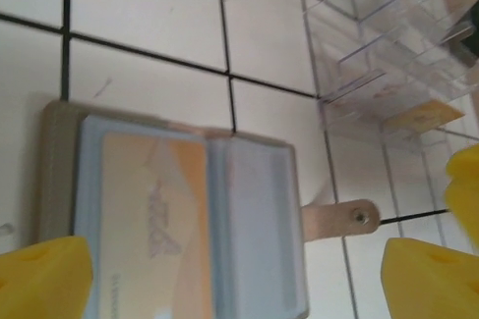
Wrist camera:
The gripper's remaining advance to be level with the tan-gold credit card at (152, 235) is 55 mm.
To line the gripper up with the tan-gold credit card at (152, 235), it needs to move 35 mm to the left.
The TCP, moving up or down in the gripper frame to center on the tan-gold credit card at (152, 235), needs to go 46 mm down.
